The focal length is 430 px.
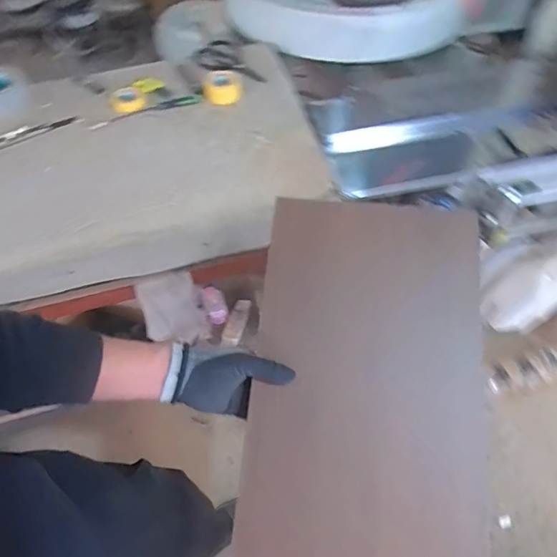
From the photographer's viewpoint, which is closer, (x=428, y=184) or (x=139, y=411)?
(x=428, y=184)

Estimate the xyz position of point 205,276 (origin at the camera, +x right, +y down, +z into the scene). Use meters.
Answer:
(-0.155, -0.004, 0.901)

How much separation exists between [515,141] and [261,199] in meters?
0.51

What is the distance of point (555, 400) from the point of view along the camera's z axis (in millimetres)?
1448

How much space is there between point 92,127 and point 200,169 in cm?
26.7

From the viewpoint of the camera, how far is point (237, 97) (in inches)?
35.05

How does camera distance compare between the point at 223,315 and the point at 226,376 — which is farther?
the point at 223,315

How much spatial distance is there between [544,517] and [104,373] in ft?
4.79

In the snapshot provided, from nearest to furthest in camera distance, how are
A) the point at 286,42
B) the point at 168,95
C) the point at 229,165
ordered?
the point at 229,165 → the point at 168,95 → the point at 286,42

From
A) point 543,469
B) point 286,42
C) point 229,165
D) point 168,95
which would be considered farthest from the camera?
point 543,469

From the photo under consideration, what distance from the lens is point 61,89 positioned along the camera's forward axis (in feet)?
2.97

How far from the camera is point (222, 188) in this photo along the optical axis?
75.5 centimetres

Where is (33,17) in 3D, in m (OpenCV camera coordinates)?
(-1.271, -1.353, 2.213)

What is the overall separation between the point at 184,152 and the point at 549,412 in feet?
4.76

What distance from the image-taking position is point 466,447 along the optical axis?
485mm

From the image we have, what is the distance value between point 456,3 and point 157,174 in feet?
2.47

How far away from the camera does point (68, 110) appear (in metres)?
0.87

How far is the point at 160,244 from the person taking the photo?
728mm

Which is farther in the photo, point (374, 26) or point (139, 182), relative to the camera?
point (374, 26)

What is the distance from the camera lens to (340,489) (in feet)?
1.62

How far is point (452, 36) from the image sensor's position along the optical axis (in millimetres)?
1002

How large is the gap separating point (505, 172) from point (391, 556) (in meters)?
0.70

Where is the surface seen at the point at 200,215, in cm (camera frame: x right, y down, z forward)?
(-13.5, -10.8, 73.5)
